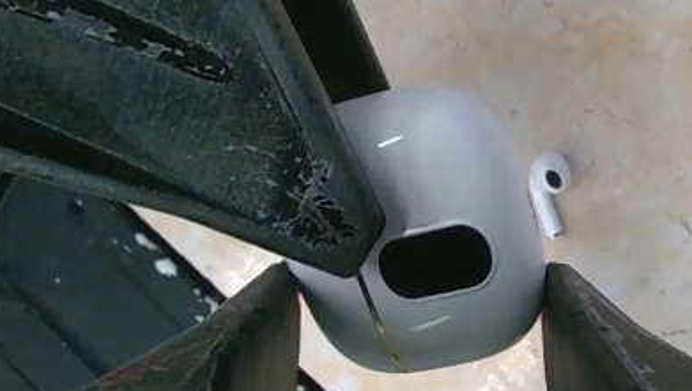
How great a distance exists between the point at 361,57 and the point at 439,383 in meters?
0.183

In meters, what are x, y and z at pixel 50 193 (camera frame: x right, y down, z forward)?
(-0.139, -0.001, 0.384)

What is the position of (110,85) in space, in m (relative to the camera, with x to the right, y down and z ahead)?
(-0.033, -0.016, 0.115)

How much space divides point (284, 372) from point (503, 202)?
0.147ft

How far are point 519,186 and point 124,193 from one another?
64mm

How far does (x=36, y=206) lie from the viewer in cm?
38.6

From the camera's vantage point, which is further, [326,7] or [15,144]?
[326,7]

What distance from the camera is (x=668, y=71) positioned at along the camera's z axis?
10.46 inches

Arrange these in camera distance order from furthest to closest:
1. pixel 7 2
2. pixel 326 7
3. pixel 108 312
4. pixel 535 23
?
pixel 108 312 > pixel 535 23 > pixel 326 7 > pixel 7 2

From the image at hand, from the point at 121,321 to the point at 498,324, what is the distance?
263 millimetres

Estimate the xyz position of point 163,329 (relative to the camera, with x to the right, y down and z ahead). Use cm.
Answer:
(-7.8, 5.9, 34.9)

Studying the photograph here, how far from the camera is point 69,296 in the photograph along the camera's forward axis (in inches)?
14.64

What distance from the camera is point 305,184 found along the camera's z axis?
0.117m

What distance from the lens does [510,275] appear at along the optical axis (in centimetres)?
12.6

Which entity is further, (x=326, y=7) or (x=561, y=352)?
(x=326, y=7)

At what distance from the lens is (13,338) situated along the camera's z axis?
379 millimetres

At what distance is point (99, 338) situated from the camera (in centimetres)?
36.2

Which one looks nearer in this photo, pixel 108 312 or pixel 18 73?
pixel 18 73

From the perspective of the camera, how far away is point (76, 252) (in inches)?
14.70

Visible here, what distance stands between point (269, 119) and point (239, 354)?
0.112ft

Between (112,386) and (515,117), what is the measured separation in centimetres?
22.4

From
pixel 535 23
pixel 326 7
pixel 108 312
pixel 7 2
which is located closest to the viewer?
pixel 7 2

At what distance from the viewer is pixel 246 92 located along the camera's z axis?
4.43 inches
